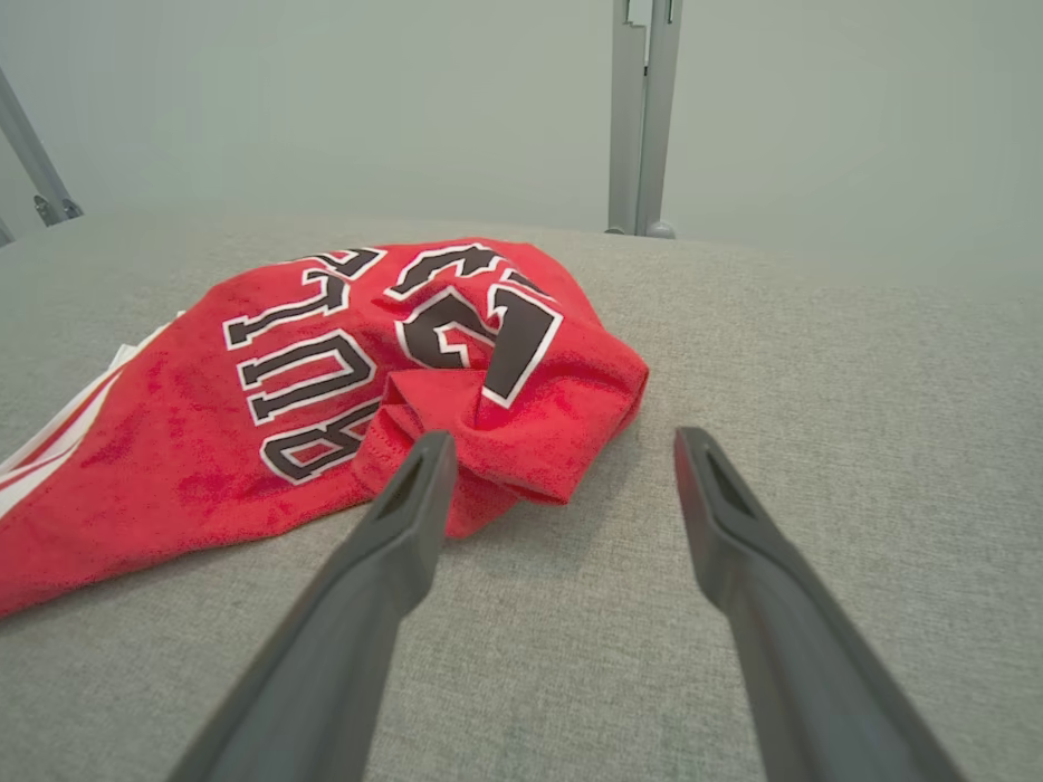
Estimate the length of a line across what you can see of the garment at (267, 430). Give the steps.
Real size: about 11.0 cm
Endpoints: (238, 276), (287, 529)
Size in the image = sqrt((287 - 238)^2 + (529 - 276)^2) = 258 px
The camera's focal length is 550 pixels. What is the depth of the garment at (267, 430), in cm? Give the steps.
Depth = focal length * real size / size in the image = 550 * 11.0 / 258 = 23.4 cm
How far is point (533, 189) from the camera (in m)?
0.732
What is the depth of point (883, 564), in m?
0.203
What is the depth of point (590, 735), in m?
0.169
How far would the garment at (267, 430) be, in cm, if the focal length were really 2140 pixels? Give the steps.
Depth = focal length * real size / size in the image = 2140 * 11.0 / 258 = 91.2 cm
